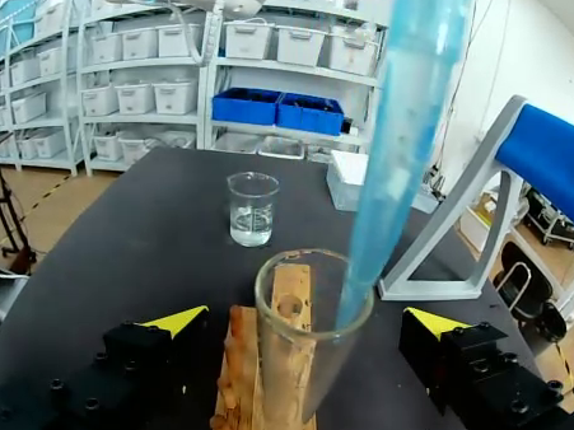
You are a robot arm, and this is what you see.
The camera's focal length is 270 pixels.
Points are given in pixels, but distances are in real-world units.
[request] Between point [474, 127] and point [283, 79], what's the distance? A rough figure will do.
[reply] Just about 189 centimeters.
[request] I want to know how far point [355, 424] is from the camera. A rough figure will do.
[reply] Its depth is about 18 centimeters.
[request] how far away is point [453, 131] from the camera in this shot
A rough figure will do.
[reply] It's roughly 213 centimeters from the lens.
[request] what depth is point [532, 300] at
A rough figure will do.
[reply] 72 centimeters from the camera.
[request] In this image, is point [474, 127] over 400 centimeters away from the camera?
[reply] No.
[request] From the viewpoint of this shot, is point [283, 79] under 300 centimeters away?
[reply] Yes.
